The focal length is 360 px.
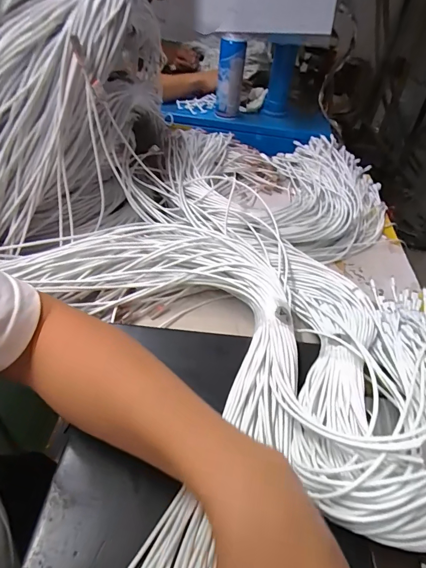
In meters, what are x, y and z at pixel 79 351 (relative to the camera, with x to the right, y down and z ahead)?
(-0.105, 0.053, 0.280)

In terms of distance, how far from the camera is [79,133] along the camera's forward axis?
1.468 ft

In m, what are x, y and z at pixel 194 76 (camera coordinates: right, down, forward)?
(-0.051, -0.563, 0.973)

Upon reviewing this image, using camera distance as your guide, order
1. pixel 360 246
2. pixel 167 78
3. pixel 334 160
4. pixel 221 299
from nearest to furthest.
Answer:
pixel 221 299, pixel 360 246, pixel 334 160, pixel 167 78

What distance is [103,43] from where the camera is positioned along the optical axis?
38.4 cm

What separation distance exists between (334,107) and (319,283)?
1.352m

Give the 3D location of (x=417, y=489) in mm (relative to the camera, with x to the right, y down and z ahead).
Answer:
(139, 140, 245)

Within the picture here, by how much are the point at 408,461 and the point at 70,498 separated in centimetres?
25.6

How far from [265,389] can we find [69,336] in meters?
0.174

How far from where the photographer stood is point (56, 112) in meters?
0.399

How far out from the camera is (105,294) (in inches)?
18.36

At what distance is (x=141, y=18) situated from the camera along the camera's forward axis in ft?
1.512

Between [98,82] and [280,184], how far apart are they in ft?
1.478

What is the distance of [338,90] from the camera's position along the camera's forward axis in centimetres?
143.9

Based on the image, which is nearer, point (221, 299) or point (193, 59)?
point (221, 299)

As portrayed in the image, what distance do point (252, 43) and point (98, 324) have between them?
114.8 centimetres

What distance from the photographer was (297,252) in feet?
1.746

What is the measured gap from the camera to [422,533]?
0.816 ft

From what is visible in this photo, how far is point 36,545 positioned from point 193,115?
35.46 inches

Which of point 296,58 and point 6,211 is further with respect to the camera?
point 296,58

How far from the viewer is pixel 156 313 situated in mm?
478

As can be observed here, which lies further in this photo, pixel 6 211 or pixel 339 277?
pixel 339 277

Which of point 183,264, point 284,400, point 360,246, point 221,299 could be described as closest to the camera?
point 284,400
